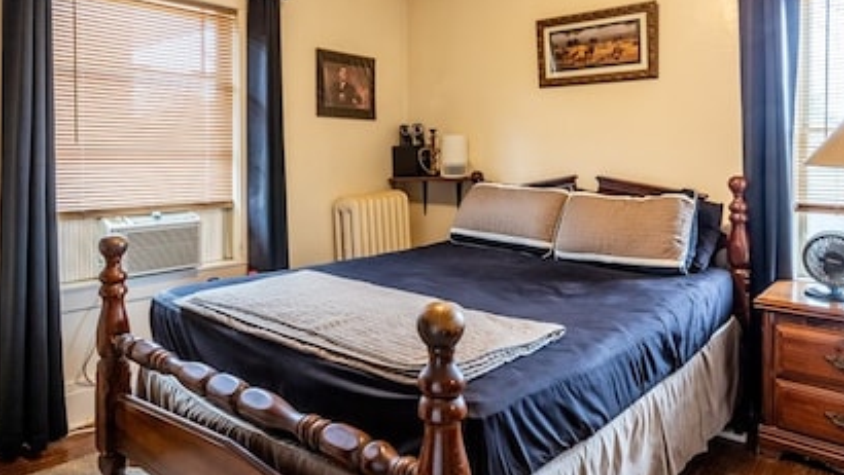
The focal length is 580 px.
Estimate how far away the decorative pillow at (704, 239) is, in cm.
273.6
